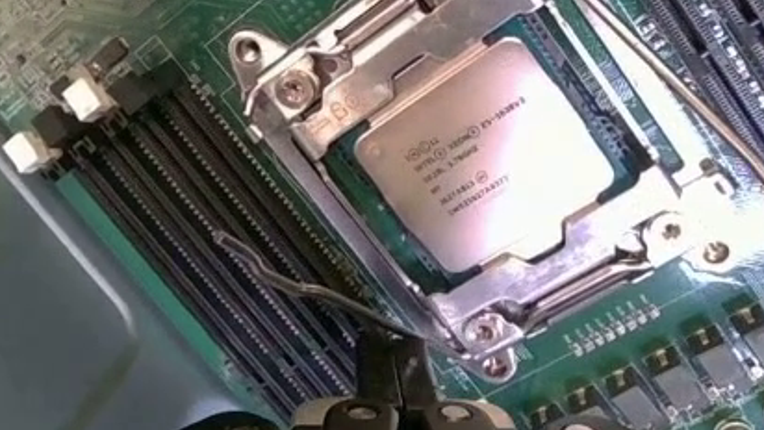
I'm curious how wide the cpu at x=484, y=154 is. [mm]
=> 43 mm
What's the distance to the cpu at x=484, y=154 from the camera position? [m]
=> 0.151 m
